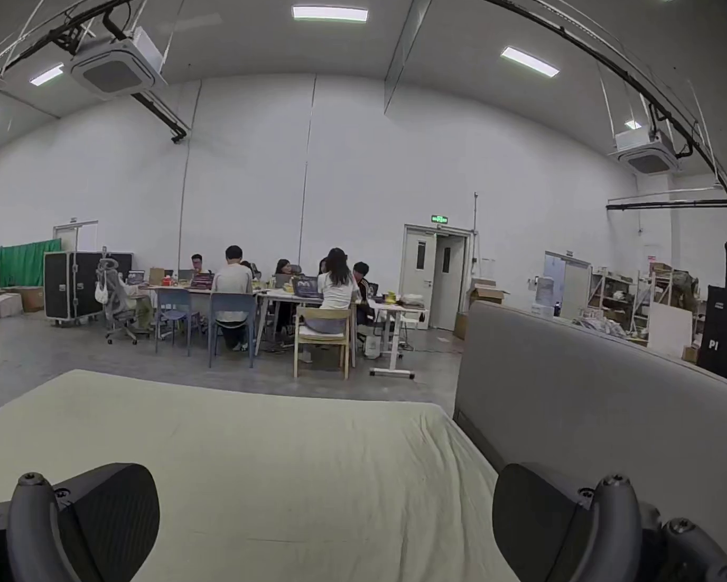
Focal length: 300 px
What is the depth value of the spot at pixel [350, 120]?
Depth: 579 centimetres.

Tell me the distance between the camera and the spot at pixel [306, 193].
Roughly 574 centimetres from the viewpoint.

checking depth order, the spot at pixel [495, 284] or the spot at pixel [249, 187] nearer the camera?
The spot at pixel [249, 187], by the look of it.

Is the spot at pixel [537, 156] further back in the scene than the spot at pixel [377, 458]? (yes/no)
yes

